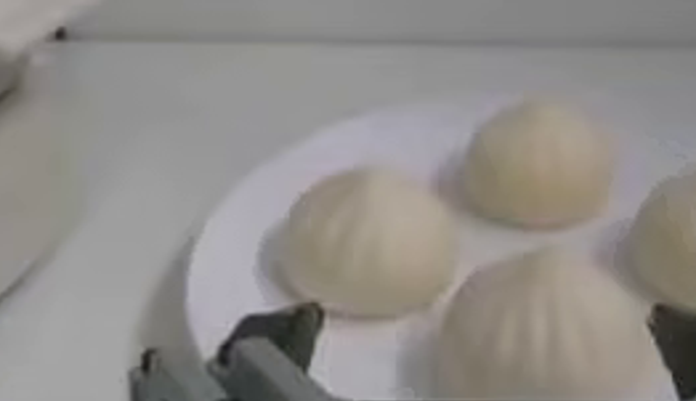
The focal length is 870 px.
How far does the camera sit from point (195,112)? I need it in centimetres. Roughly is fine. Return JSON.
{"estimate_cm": 54}
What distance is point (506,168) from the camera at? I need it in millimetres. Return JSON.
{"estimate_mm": 392}
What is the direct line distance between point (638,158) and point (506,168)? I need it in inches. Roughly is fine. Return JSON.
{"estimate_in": 4}
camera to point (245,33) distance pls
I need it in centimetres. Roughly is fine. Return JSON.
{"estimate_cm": 64}
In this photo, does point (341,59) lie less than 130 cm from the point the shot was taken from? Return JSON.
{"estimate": true}
